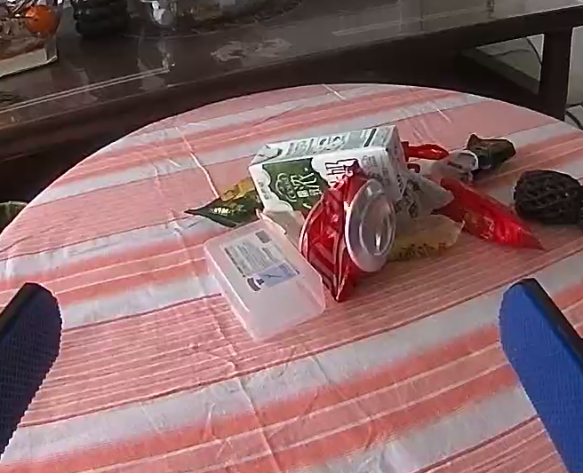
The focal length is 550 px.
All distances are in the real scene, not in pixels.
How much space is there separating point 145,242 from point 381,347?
23.0 cm

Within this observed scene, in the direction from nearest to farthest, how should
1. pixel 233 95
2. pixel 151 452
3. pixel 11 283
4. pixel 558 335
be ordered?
1. pixel 558 335
2. pixel 151 452
3. pixel 11 283
4. pixel 233 95

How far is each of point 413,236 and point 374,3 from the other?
25.16 inches

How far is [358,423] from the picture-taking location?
321mm

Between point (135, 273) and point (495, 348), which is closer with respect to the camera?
point (495, 348)

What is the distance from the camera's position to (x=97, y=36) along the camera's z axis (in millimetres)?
885

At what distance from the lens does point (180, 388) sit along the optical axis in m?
0.350

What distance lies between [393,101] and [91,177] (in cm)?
37.9

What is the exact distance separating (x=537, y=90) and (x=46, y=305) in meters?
1.117

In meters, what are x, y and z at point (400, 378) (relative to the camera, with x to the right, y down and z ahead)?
(0.071, 0.095, 0.346)

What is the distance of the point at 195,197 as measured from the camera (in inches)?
20.77

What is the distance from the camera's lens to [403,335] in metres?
0.374

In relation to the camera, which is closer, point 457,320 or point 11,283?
point 457,320

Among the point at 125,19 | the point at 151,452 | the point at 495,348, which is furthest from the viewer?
the point at 125,19

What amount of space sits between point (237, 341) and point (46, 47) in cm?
67.1

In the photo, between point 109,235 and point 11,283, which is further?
point 109,235

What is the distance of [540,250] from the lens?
1.397ft

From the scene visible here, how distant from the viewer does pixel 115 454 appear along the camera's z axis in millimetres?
309

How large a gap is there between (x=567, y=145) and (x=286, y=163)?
1.113 ft

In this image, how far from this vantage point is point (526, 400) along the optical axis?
1.041 feet

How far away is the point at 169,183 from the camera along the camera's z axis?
0.550m

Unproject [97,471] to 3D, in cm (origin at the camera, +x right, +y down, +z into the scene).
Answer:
(-11.6, 14.9, 29.8)

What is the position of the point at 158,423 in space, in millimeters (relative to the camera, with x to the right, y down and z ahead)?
(-83, 122, 328)
